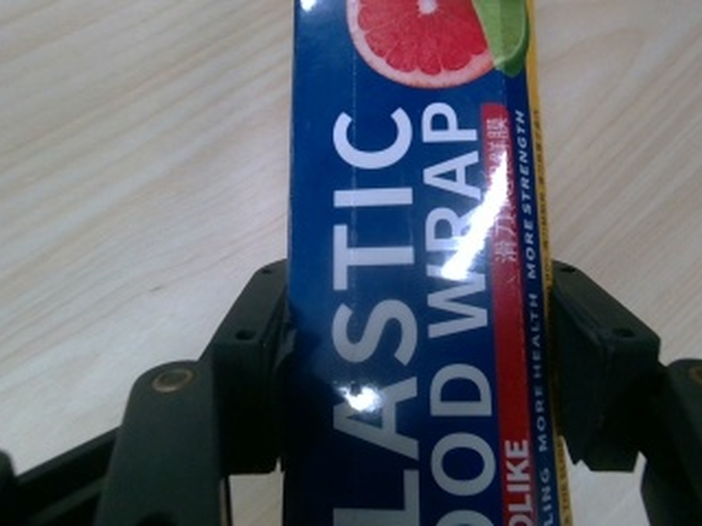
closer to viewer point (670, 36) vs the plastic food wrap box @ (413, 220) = plastic food wrap box @ (413, 220)
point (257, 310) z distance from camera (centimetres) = 8
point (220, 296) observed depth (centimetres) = 14
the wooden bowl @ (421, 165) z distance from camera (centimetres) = not visible
